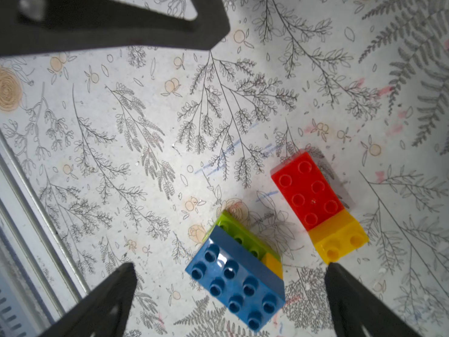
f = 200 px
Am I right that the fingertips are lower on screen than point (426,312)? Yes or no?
No.

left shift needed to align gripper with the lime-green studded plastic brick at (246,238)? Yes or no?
No.

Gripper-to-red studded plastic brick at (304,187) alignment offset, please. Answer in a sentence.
0.05 m right and 0.00 m up should do it.

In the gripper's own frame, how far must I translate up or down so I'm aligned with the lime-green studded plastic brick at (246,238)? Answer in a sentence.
The up/down move of the end effector in its own frame that lines it up with the lime-green studded plastic brick at (246,238) is 0.05 m down.

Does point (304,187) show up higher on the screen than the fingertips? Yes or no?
Yes.

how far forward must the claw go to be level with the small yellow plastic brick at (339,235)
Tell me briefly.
Looks like 0.04 m.

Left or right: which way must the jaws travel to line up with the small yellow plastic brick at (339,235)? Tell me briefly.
Going by the photo, right.

